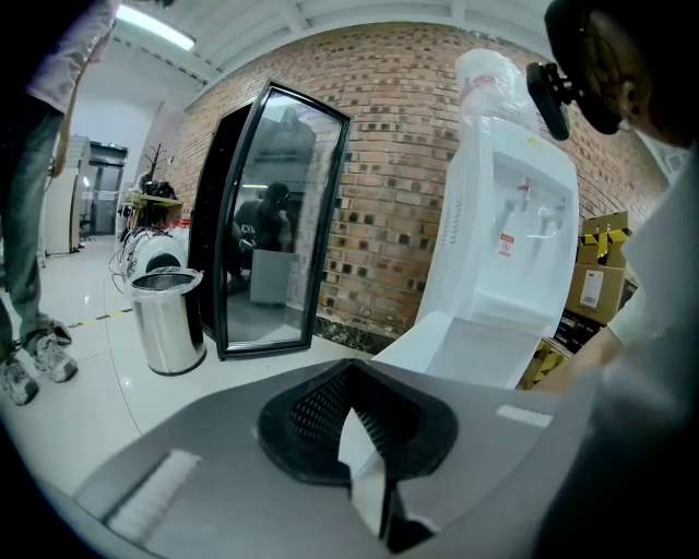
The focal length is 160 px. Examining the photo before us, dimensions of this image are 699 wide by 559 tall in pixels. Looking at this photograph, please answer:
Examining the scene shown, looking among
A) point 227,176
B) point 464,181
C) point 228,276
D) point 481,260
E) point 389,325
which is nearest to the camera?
point 481,260

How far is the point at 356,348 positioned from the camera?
78.8cm

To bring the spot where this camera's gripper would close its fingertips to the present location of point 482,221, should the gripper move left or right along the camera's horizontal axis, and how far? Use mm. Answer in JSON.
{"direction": "right", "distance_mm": 239}

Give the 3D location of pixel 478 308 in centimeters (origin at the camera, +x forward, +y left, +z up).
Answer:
(26.0, -24.6, -5.8)

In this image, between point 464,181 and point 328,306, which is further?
point 328,306

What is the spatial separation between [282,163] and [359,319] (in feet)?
2.393

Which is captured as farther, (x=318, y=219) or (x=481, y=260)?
(x=318, y=219)

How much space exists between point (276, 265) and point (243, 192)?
273 millimetres

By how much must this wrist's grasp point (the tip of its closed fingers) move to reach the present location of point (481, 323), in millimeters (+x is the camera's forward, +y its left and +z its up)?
(151, -249, -35)

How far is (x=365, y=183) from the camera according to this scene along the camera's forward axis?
69.0cm

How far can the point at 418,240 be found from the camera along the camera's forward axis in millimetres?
657

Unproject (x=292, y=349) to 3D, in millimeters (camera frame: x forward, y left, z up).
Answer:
(658, 243, -312)

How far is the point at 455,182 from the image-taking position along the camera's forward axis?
0.367m

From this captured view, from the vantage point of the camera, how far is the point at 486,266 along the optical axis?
27.3 centimetres

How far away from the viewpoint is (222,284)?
17.66 inches

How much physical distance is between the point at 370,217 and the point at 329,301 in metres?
0.452

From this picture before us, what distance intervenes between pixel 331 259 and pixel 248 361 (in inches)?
22.64

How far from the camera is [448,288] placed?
0.328 metres

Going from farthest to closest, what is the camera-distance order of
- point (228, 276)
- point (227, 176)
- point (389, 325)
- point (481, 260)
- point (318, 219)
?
point (389, 325) → point (318, 219) → point (228, 276) → point (227, 176) → point (481, 260)

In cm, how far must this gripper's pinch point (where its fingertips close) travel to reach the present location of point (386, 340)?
70.0

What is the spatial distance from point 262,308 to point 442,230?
679mm

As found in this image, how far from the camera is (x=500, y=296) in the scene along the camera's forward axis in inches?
10.35

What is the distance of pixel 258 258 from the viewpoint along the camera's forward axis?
52.1 centimetres

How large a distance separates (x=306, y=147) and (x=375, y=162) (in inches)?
12.77

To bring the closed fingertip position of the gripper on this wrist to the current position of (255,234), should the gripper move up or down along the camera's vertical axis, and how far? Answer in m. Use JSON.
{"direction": "up", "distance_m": 0.199}

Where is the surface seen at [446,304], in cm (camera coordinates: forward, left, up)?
(32.2, -21.1, -5.6)

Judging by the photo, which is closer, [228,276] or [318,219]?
[228,276]
